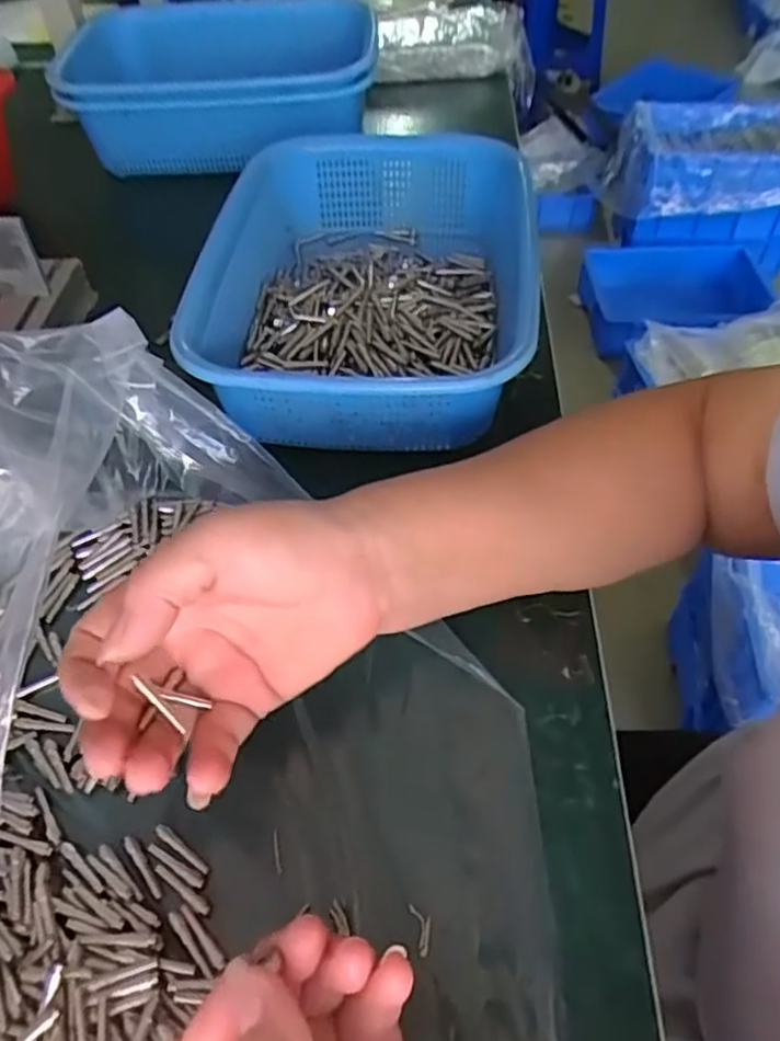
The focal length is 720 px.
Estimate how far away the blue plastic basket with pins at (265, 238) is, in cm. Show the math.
Edges: (178, 302), (541, 302)
Real size ≈ 24.6 cm
Apparent size = 541 - 178 = 363 px
Distance = focal length * real size / apparent size = 720 * 24.6 / 363 = 48.8 cm
